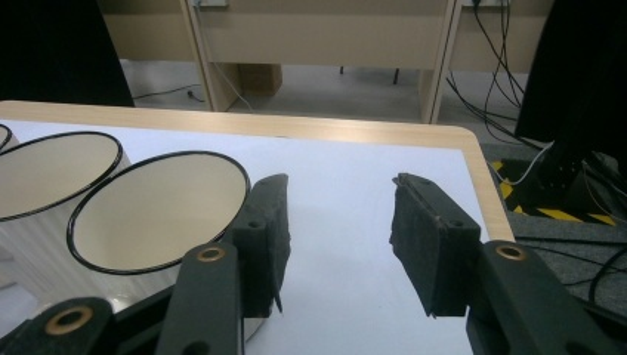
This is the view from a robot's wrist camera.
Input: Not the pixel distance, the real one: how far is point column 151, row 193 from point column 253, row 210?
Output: Approx. 13.9 centimeters
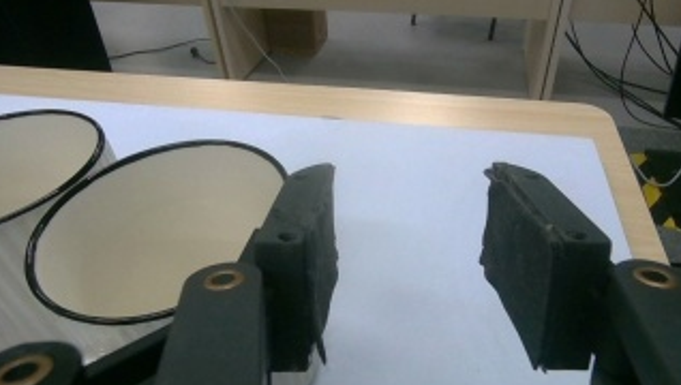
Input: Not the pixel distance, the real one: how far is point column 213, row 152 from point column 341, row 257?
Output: Approx. 10.7 centimeters
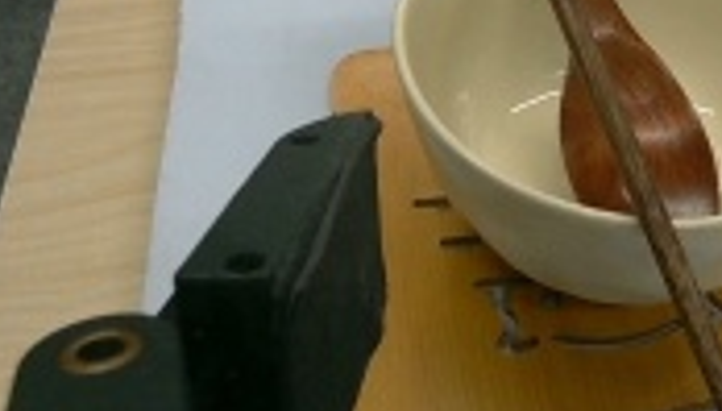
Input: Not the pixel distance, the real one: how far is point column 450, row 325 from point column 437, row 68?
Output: Approx. 6.8 centimeters
